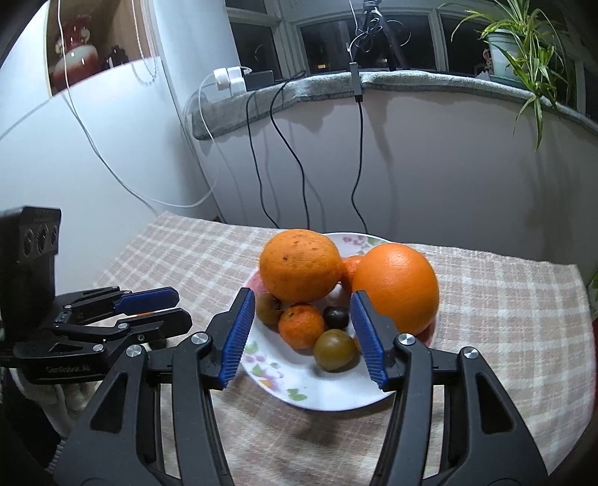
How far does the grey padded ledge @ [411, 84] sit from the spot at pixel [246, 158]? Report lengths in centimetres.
~38.0 centimetres
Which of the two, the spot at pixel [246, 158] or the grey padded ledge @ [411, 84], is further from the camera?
The spot at pixel [246, 158]
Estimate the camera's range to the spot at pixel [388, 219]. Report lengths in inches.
~17.7 inches
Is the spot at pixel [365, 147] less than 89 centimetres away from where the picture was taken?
Yep
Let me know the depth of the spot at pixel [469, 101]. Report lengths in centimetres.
~23.4 centimetres
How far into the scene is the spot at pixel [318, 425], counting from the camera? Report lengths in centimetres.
~13.0 centimetres
